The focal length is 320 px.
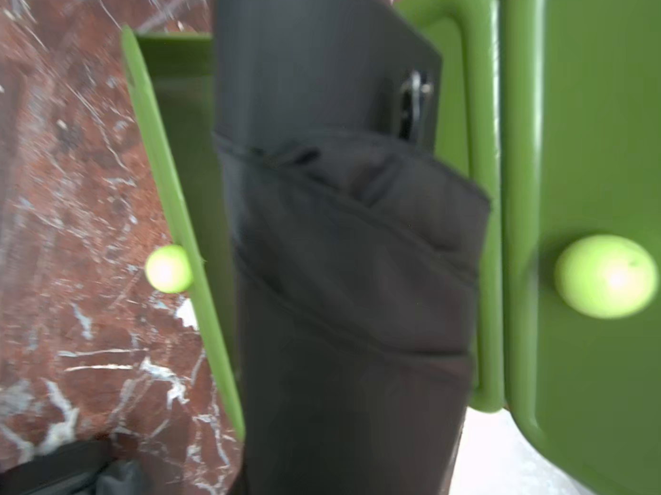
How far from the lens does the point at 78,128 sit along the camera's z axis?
0.554 feet

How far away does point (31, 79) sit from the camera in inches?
6.16

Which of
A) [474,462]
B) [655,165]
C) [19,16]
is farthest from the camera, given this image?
[474,462]

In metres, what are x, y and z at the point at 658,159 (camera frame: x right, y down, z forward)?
(0.086, -0.021, 0.085)

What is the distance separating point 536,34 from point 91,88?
0.201 m

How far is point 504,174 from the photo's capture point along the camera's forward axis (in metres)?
0.123

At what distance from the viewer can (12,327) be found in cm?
16.5

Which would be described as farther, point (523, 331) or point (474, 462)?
point (474, 462)

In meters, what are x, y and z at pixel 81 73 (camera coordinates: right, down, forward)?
(-0.128, -0.084, 0.166)

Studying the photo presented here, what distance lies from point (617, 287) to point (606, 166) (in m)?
0.033

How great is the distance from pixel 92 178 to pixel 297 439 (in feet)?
0.599

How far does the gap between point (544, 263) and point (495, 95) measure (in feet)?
0.195

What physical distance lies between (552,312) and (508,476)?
0.429 metres

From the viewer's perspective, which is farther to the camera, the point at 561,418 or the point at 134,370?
the point at 134,370

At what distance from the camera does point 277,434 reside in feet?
0.200

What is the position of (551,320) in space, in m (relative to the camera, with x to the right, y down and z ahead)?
(0.084, 0.026, 0.121)

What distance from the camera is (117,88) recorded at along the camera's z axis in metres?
0.175

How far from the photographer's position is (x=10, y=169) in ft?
0.514

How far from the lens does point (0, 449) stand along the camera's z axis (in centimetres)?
16.9

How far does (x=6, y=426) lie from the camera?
16.9 centimetres

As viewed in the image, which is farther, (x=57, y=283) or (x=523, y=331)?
(x=57, y=283)

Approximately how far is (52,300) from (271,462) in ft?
0.587

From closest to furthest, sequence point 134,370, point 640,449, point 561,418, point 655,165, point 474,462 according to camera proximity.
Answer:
1. point 655,165
2. point 640,449
3. point 561,418
4. point 134,370
5. point 474,462
